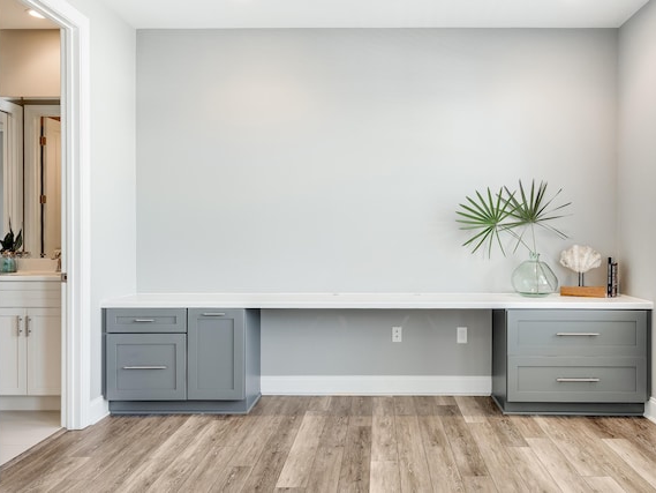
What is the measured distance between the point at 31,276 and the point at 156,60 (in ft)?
5.80

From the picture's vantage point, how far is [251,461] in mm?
2904

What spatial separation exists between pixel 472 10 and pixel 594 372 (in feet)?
8.09

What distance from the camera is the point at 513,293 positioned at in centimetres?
412

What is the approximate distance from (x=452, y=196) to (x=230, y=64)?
1.89 meters

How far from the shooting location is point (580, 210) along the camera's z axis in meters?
4.11

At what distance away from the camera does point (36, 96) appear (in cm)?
415

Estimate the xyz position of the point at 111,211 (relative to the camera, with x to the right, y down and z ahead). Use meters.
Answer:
(-1.44, -0.23, 3.86)

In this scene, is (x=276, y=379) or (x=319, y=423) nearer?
(x=319, y=423)

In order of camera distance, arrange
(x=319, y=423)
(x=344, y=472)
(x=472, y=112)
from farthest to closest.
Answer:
1. (x=472, y=112)
2. (x=319, y=423)
3. (x=344, y=472)

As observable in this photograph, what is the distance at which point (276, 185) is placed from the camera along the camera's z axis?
4.20 metres

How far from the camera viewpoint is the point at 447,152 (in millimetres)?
4149

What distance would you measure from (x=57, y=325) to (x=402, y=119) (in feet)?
8.85

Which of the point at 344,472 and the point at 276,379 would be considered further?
the point at 276,379

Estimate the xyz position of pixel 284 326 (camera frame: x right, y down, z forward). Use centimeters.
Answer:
(-32, 58, 422)

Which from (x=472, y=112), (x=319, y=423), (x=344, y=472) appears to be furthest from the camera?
(x=472, y=112)

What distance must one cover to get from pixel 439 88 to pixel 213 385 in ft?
8.47

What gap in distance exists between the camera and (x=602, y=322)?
141 inches

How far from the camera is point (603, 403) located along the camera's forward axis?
365 centimetres

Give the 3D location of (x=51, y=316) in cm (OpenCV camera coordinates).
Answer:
(-173, 44, 364)

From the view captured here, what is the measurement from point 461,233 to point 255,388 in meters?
1.83

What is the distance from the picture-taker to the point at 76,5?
11.1 ft
